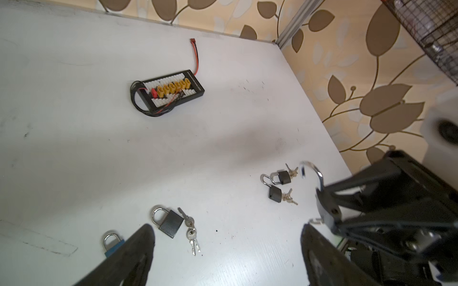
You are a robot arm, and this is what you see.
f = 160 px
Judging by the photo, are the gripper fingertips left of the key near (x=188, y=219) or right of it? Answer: right
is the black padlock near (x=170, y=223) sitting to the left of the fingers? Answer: yes
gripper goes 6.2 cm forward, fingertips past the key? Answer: no
